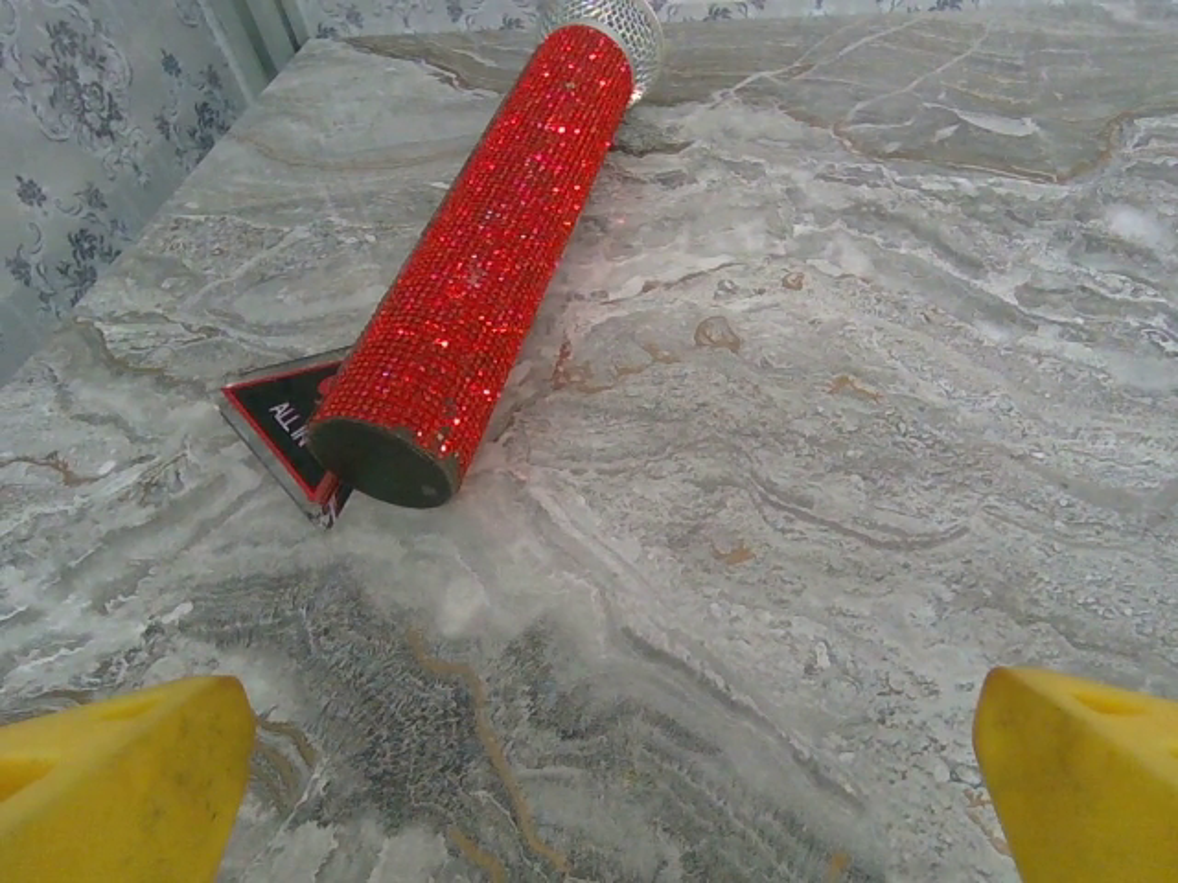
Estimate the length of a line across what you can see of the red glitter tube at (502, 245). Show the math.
Physical span ≈ 3.8 cm
Edges: (434, 213), (554, 270)
Apparent span = √((554 - 434)² + (270 - 213)²) = 133 px
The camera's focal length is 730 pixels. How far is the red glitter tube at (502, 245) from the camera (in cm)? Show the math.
Depth = focal length · physical span / apparent span = 730 · 3.8 / 133 = 20.9 cm
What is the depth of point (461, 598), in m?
0.174
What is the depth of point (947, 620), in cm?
15.8
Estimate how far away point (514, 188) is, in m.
0.214
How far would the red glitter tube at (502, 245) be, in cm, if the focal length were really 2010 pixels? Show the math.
Depth = focal length · physical span / apparent span = 2010 · 3.8 / 133 = 57.4 cm
